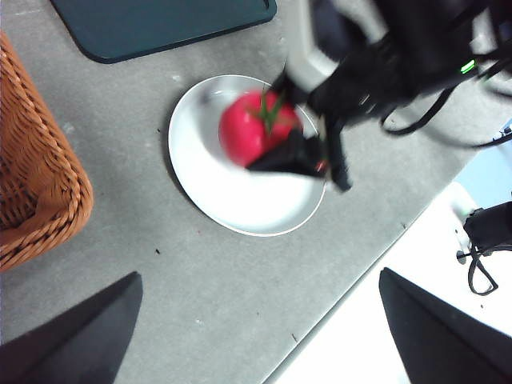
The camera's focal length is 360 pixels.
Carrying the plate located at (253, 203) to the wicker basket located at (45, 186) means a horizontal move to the left in the frame.
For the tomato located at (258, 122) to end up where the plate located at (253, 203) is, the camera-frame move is 1cm to the left, 8cm down and 6cm forward.
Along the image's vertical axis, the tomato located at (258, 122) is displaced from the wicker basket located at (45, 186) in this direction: up.
